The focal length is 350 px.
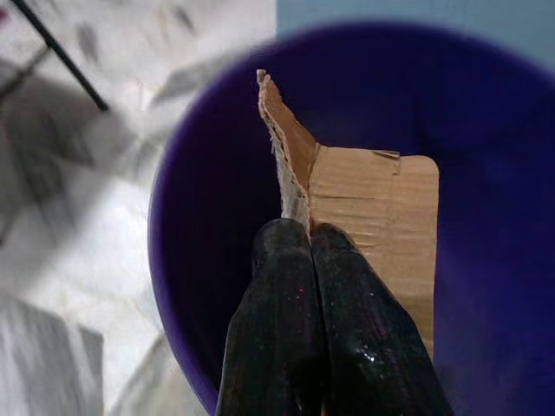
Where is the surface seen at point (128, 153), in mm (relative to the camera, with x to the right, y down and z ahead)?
(-369, -129, 854)

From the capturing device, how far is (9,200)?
0.807m

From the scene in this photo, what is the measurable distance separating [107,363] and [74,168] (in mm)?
457

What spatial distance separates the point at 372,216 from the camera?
0.470ft

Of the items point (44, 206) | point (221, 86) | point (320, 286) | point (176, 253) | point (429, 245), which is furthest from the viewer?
point (44, 206)

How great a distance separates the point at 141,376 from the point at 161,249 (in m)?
0.614

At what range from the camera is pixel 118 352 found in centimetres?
67.1

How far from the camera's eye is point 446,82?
25.1cm

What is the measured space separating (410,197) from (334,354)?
0.344 ft

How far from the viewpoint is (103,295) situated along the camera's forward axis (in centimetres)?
71.5

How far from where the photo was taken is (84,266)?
744 mm

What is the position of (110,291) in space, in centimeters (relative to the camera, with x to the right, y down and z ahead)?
(-34.9, 17.4, 71.9)

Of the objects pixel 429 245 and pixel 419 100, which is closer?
pixel 429 245

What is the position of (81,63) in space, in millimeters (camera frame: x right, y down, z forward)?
(-542, -389, 951)

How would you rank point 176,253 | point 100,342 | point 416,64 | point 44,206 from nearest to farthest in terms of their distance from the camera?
point 176,253, point 416,64, point 100,342, point 44,206

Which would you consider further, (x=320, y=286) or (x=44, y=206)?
(x=44, y=206)

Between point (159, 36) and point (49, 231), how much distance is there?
2.013 feet

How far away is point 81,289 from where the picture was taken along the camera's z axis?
72.3 cm

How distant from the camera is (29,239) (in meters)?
0.773

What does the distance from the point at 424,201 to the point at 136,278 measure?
702mm

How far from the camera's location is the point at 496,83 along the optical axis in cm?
23.6

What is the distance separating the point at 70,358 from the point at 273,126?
0.735m
